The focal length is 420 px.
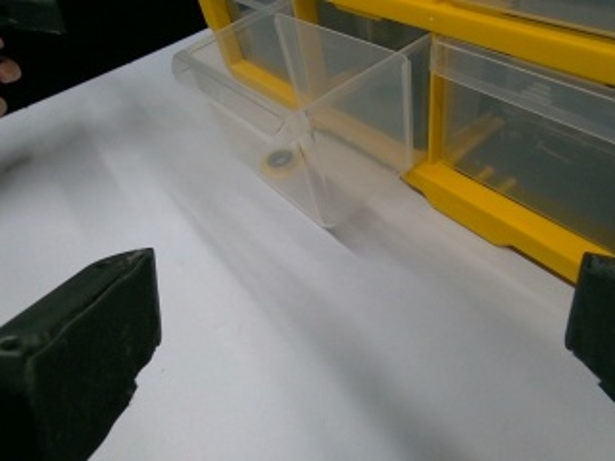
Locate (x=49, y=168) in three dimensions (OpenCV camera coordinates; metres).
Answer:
(-0.240, -0.058, 0.395)

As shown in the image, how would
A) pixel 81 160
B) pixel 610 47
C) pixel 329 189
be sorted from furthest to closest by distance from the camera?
pixel 81 160 > pixel 329 189 > pixel 610 47

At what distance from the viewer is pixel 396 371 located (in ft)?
0.67

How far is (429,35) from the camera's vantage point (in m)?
0.20

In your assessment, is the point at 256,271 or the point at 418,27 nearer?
the point at 418,27

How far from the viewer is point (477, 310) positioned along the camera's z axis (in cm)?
21.5

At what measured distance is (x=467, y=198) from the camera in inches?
9.40

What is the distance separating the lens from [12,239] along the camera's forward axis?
0.33 meters

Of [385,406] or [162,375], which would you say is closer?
[385,406]

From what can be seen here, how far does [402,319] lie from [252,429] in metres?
0.09

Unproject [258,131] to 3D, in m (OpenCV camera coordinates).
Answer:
(-0.023, -0.046, 0.196)

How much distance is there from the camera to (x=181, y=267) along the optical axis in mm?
278

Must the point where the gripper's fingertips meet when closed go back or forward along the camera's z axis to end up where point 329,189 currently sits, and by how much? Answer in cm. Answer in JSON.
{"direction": "forward", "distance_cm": 11.0}

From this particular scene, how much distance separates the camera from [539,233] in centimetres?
21.2

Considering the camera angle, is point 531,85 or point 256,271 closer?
point 531,85

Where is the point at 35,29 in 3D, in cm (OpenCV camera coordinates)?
(-21.5, -15.9, 33.5)

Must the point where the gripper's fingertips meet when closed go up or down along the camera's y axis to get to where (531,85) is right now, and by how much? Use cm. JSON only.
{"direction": "up", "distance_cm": 6.7}

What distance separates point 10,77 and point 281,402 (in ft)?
1.16

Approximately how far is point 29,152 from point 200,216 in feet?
0.78

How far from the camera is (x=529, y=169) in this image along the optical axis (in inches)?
8.20

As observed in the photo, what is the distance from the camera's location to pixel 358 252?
0.840 ft

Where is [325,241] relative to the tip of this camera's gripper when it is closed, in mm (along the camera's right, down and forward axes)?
(0, 0, 156)

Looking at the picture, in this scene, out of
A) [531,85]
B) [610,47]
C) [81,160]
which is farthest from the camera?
[81,160]

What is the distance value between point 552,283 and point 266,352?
0.513 feet

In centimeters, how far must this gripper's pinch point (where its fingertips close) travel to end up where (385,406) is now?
11.4

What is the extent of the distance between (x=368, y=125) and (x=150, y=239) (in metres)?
0.18

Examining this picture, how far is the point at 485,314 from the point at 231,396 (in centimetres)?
13.6
